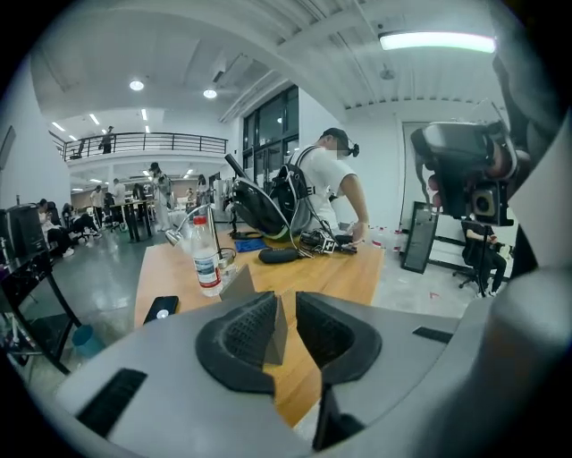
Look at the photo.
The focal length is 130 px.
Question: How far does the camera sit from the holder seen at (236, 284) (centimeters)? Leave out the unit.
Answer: 17.7

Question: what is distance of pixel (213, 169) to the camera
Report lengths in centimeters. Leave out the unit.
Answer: 502.2

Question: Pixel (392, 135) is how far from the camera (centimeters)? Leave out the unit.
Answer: 186.3

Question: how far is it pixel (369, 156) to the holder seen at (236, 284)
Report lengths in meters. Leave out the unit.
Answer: 3.096

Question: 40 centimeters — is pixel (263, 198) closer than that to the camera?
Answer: no

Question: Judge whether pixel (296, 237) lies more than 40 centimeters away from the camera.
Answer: yes

